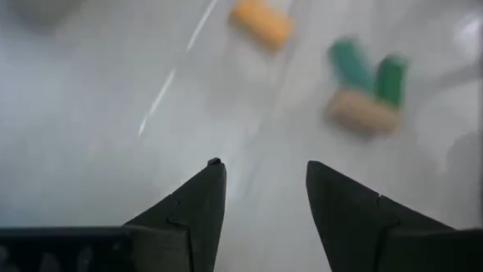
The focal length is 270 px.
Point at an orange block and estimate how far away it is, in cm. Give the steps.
Location: (266, 22)
Endpoints: (238, 2), (288, 38)
Size in the image = √((288 − 238)² + (38 − 2)²) = 62 px
Actual size ≈ 6.5 cm
Distance from the camera = focal length × actual size ÷ size in the image = 270 × 6.5 ÷ 62 = 28.3 cm
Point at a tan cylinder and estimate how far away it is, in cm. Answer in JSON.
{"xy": [367, 117], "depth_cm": 28.2}
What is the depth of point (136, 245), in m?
0.035
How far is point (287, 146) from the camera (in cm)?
27.4
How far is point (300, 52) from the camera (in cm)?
31.2
